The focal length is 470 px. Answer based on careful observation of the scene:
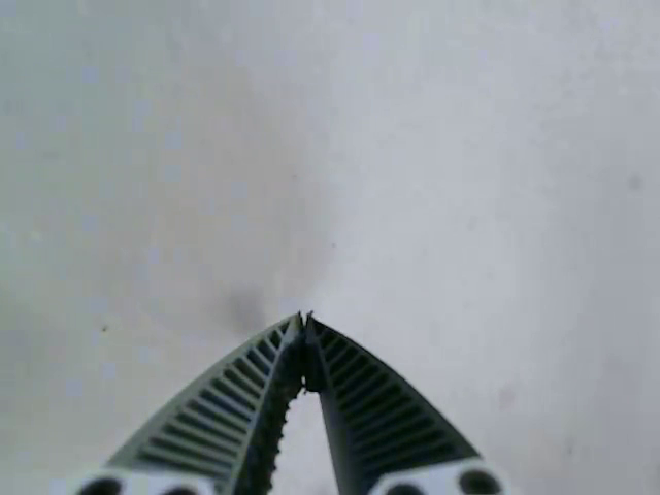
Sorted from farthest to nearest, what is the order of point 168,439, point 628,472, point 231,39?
point 628,472 → point 231,39 → point 168,439

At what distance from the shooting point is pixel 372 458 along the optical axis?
8.5 centimetres

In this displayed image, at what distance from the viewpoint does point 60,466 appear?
129 millimetres

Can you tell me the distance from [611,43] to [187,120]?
122 millimetres

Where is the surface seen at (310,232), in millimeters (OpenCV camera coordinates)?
(-2, -3, 131)

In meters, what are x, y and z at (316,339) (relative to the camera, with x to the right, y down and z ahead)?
(-0.001, 0.024, 0.113)

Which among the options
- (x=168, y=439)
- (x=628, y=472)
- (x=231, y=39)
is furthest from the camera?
(x=628, y=472)

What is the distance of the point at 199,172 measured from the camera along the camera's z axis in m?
0.125

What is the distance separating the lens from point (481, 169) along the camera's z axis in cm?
13.5

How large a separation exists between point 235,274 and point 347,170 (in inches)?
1.66

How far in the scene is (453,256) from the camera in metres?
0.137

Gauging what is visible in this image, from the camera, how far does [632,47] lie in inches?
5.35

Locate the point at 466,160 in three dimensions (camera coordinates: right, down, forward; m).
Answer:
(0.042, -0.023, 0.134)

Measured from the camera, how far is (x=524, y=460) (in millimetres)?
148

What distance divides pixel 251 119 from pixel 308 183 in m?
0.023

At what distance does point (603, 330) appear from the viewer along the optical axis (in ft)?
0.484

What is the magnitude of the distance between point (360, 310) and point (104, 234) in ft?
0.239

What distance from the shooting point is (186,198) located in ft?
0.411

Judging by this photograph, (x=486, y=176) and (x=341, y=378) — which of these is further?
(x=486, y=176)

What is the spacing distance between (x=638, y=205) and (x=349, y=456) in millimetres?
119

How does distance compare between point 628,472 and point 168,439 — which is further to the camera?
point 628,472

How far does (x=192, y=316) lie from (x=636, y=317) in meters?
0.136

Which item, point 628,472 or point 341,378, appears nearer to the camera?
point 341,378
